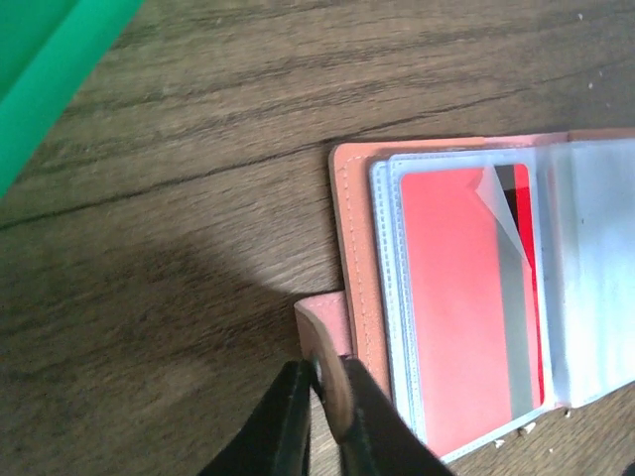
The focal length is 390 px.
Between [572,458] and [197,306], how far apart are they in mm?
167

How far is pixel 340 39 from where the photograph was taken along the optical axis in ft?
0.363

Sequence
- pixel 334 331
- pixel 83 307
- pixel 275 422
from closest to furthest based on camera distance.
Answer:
pixel 275 422 < pixel 83 307 < pixel 334 331

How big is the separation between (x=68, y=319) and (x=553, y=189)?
0.485ft

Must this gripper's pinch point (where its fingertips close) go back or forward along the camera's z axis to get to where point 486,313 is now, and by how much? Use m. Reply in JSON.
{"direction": "forward", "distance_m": 0.029}

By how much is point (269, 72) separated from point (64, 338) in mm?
80

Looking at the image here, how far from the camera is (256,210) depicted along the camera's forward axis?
102 millimetres

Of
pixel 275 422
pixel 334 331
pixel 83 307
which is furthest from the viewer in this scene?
pixel 334 331

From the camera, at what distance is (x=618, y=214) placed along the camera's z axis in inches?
5.69

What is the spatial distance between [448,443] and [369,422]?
7.2 cm

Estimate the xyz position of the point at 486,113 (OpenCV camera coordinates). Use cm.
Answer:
(5.8, -4.5, 13.5)

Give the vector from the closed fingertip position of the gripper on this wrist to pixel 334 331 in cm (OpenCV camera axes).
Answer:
(0.3, -0.9, 1.4)

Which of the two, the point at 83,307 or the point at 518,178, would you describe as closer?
the point at 83,307

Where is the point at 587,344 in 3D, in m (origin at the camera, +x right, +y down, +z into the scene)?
(0.098, 0.038, 0.141)

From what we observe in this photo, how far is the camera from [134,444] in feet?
0.296

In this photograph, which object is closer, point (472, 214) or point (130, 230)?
point (130, 230)

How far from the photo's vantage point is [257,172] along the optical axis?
101mm

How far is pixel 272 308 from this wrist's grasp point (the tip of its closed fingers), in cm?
2.3

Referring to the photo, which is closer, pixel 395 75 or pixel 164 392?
pixel 164 392

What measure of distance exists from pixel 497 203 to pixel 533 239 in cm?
2.0

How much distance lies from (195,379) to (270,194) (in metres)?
0.050

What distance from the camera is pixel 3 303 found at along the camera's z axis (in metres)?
0.080

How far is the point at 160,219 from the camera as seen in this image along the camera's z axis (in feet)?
0.301

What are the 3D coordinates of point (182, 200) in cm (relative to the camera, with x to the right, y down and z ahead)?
(-3.4, -1.0, 9.4)

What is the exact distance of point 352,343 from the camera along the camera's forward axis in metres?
0.111

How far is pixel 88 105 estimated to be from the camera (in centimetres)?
8.5

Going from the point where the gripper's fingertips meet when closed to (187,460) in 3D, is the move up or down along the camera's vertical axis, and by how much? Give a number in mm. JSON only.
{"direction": "down", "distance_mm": 20}
